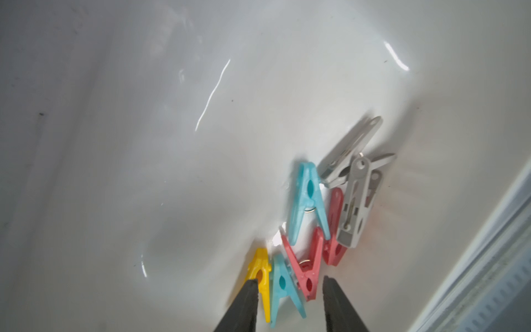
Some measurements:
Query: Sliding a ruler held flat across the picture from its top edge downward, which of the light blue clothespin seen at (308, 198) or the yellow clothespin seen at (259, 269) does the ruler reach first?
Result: the light blue clothespin
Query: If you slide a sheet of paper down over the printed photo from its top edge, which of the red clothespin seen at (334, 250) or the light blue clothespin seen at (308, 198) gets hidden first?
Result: the light blue clothespin
